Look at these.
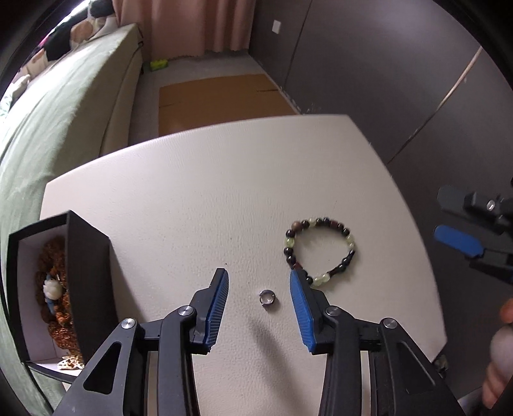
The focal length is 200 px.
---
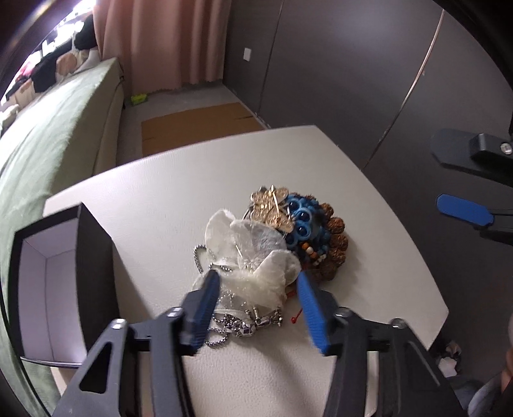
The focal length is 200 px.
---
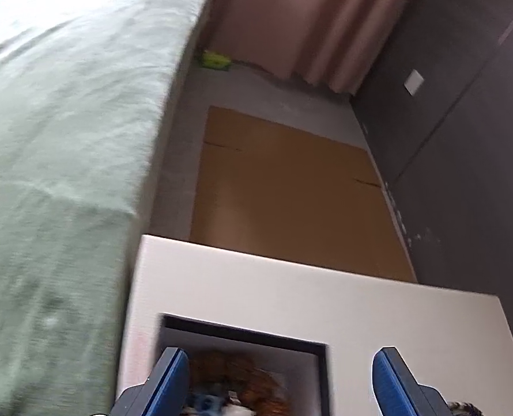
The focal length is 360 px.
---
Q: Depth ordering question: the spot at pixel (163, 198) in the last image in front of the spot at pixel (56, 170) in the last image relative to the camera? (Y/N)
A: N
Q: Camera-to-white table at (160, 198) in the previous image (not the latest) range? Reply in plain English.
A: Around 0.184 metres.
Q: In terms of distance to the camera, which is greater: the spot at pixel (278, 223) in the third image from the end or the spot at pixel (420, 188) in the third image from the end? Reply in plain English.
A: The farther one is the spot at pixel (420, 188) in the third image from the end.
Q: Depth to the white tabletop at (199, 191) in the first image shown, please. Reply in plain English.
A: Around 0.168 metres.
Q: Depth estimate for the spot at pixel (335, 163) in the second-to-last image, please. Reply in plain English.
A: 0.253 metres, roughly.
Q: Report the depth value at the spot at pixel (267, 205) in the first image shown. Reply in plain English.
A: It's about 0.173 metres away.
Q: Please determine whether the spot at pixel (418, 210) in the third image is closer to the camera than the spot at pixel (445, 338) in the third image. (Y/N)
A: N
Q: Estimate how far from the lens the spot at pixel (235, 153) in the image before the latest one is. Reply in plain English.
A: Close to 0.233 metres.
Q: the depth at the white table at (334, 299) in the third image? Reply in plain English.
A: Roughly 0.306 metres.
